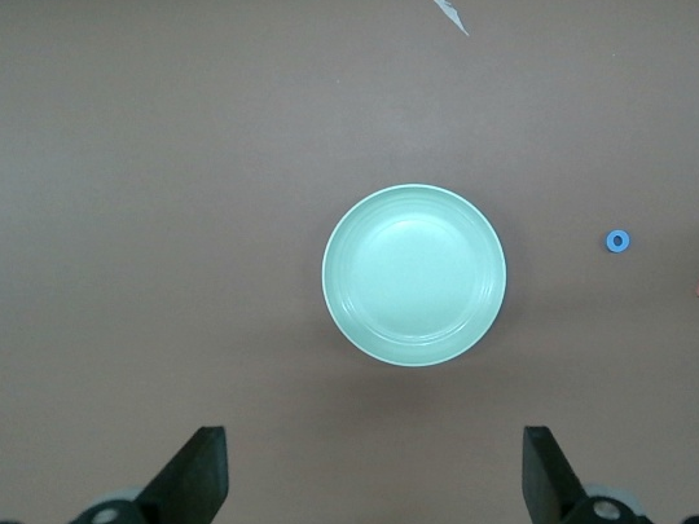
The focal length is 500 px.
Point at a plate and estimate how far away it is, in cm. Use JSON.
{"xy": [413, 258], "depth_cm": 55.9}
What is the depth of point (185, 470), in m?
0.123
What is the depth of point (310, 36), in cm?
54.3
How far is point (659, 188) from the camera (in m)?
0.553
